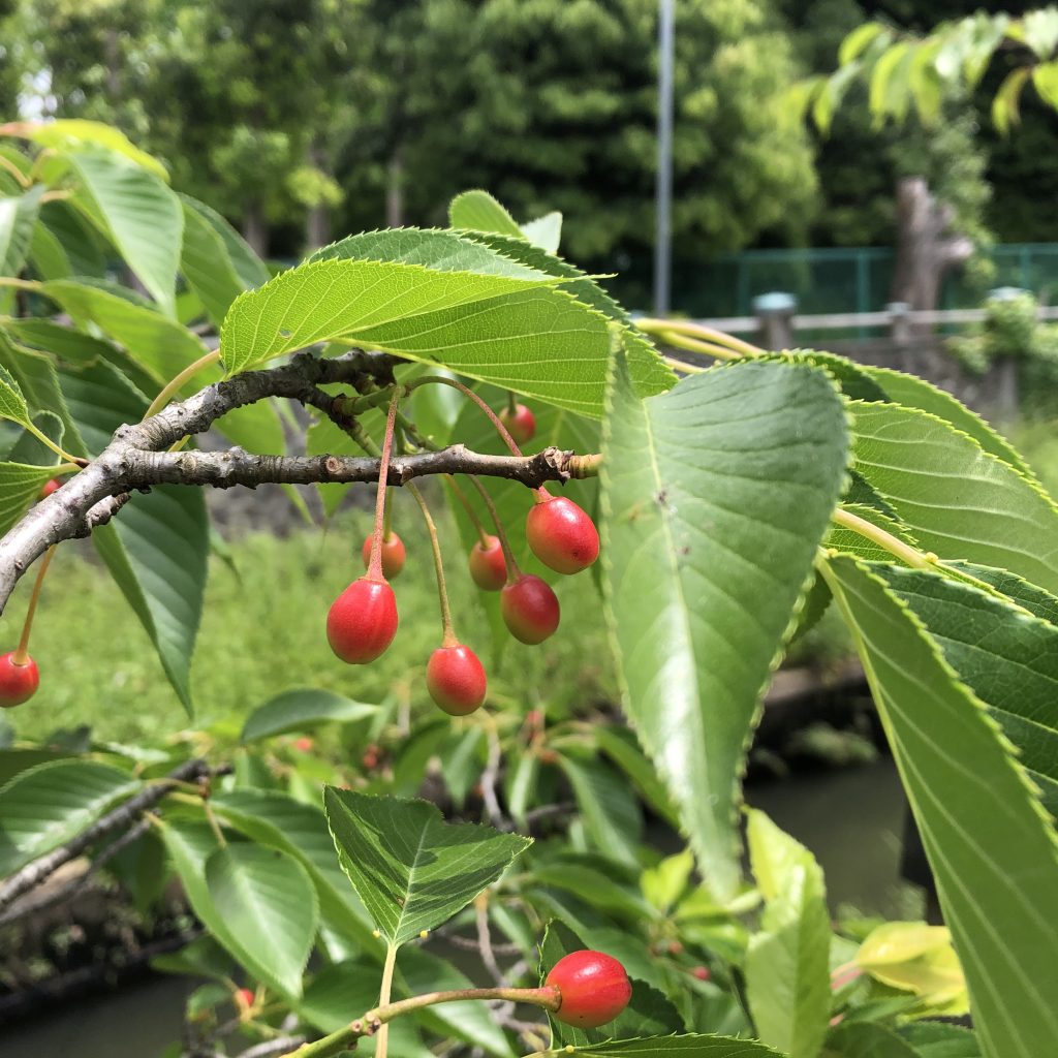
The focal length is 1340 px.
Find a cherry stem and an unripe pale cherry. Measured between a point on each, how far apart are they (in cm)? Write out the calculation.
Cherry stem: at (382, 492), depth: about 18.9 cm
Unripe pale cherry: at (562, 535), depth: about 19.2 cm
Difference across the image: about 2.6 cm
Depth difference = 19.2 - 18.9 = 0.3 cm
Total distance = sqrt(difference across the image^2 + depth difference^2) = sqrt(2.6^2 + 0.3^2) = 2.6 cm
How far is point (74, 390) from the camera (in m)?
0.265
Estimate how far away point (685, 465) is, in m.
0.155
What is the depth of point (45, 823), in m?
0.267
